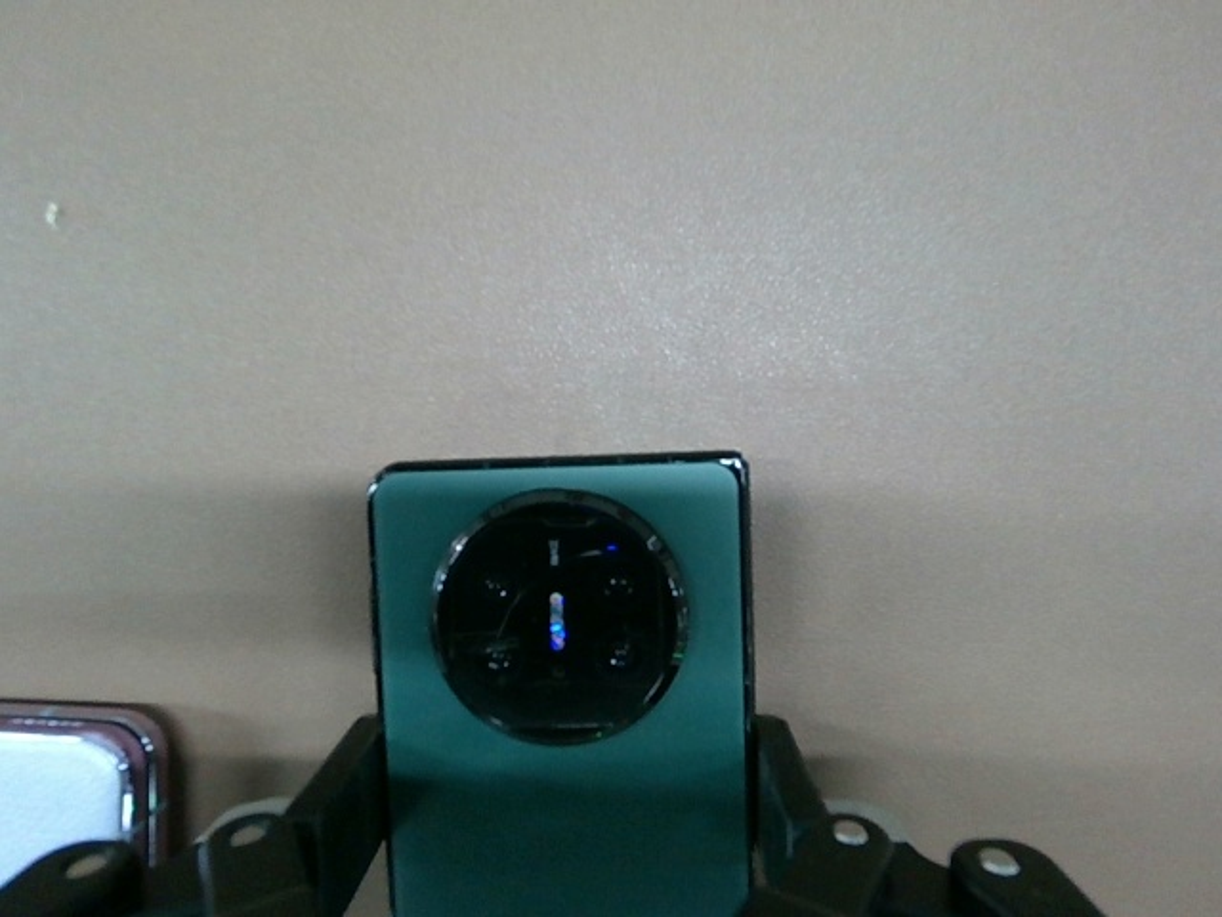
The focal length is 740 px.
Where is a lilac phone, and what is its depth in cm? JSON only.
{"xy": [67, 784], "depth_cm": 13.2}
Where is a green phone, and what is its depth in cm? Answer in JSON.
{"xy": [566, 671], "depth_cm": 12.7}
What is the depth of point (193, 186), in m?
0.143
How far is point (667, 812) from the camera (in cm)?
13.2
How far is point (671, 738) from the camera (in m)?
0.131
